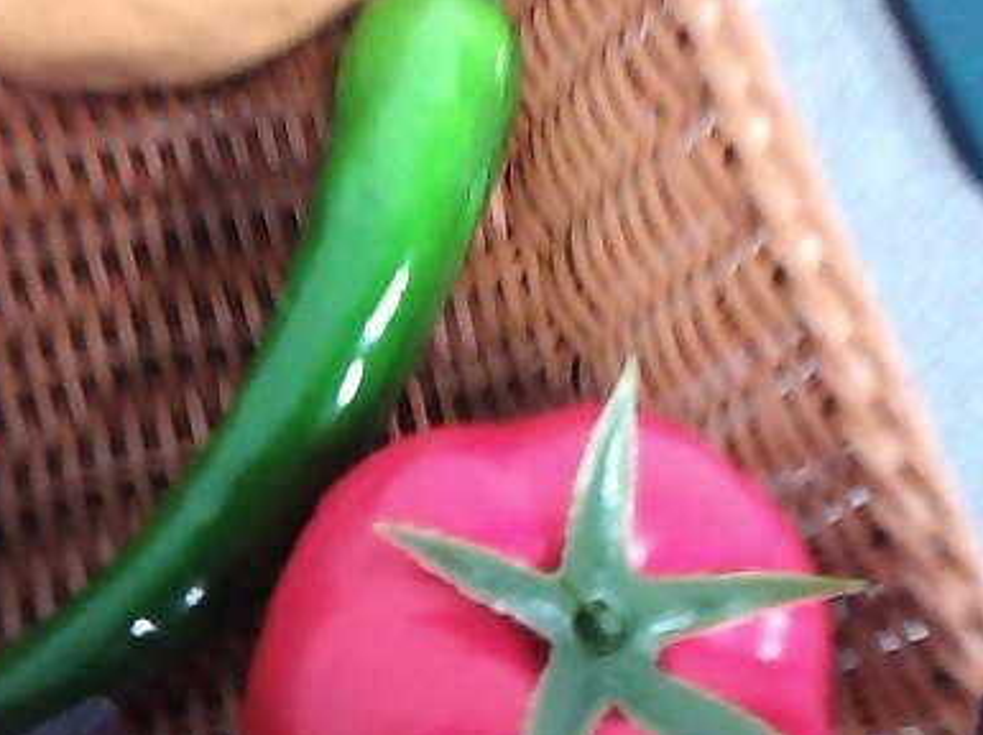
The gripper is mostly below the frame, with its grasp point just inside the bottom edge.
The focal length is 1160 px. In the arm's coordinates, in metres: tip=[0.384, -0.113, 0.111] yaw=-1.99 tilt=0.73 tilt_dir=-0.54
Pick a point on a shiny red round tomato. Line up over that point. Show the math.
Shiny red round tomato: pixel (542, 728)
Spot straight below the gripper: (561, 728)
Error right in the image ≈ -0.002 m
Error up in the image ≈ 0.000 m
Image right, in the arm's axes = (cos(yaw), sin(yaw)) = (cos(-1.99), sin(-1.99)) = (-0.407, -0.913)
Image up, in the arm's axes = (-sin(yaw), cos(yaw)) = (0.913, -0.407)
Move = error right × image right + error up × image up = -0.002 × (-0.407, -0.913) + 0.000 × (0.913, -0.407) = (0.001, 0.002) m
Target = tip + move = (0.384, -0.113) + (0.001, 0.002) = (0.385, -0.111) m
Length of the move = √(0.001² + 0.002²) = 0.002 m
Lined up before moving (within 0.02 m)? 0.002 < 0.02, so yes
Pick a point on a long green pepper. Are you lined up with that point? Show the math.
Long green pepper: pixel (271, 419)
Spot straight below the gripper: (561, 728)
Error right in the image ≈ -0.039 m
Error up in the image ≈ 0.051 m
Image right, in the arm's axes = (cos(yaw), sin(yaw)) = (cos(-1.99), sin(-1.99)) = (-0.407, -0.913)
Image up, in the arm's axes = (-sin(yaw), cos(yaw)) = (0.913, -0.407)
Move = error right × image right + error up × image up = -0.039 × (-0.407, -0.913) + 0.051 × (0.913, -0.407) = (0.062, 0.015) m
Target = tip + move = (0.384, -0.113) + (0.062, 0.015) = (0.446, -0.098) m
Length of the move = √(0.062² + 0.015²) = 0.064 m
Lined up (within 0.02 m)? 0.064 ≥ 0.02, so no
